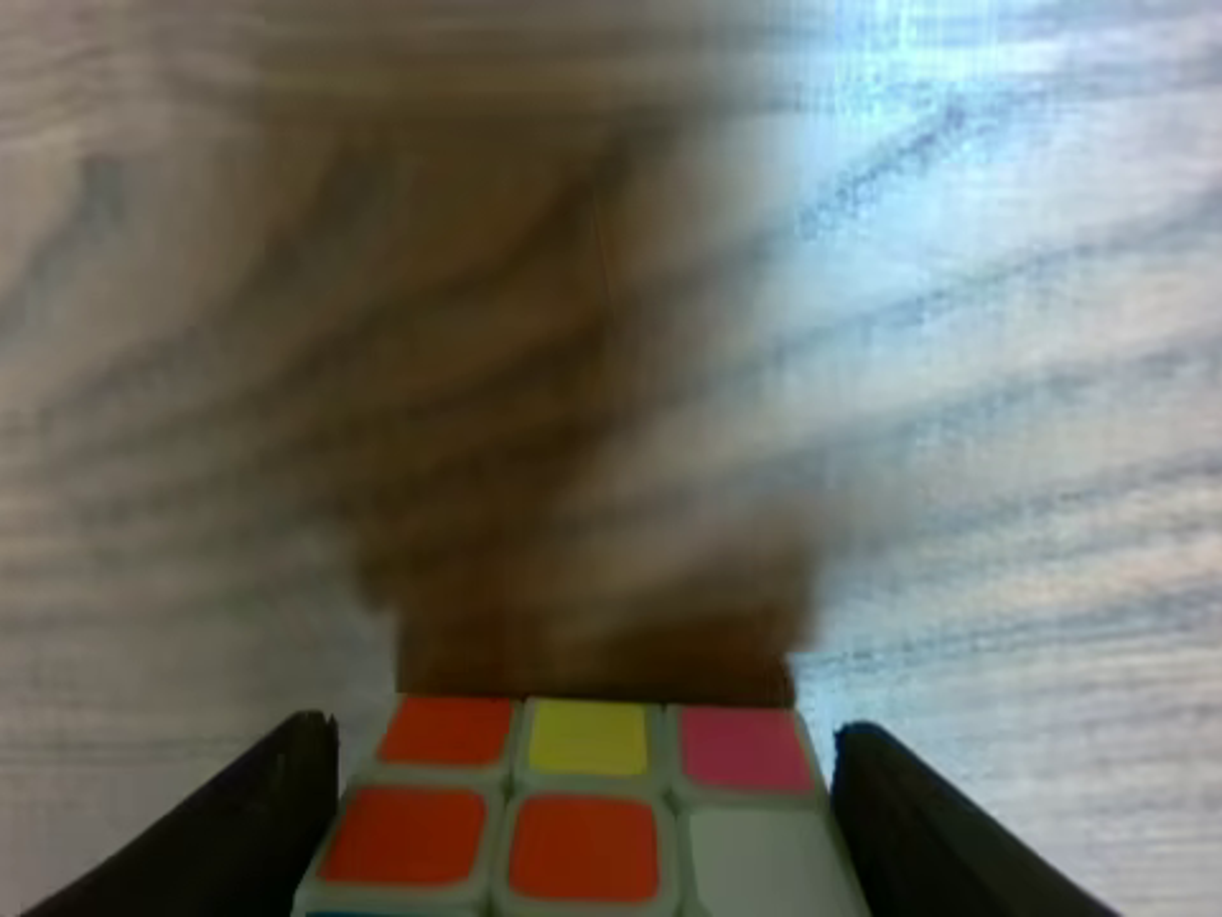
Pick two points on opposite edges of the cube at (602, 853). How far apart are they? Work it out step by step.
Physical size ≈ 1.6 cm
Edges: (502, 853), (675, 853)
Size in the image = 675 − 502 = 173 px
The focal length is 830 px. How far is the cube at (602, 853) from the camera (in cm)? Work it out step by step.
Distance from the camera = focal length × physical size / size in the image = 830 × 1.6 / 173 = 7.7 cm
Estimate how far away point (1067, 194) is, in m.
0.09
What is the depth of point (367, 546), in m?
0.11
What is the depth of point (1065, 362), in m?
0.10
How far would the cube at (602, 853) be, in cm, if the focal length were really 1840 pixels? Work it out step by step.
Distance from the camera = focal length × physical size / size in the image = 1840 × 1.6 / 173 = 17.0 cm
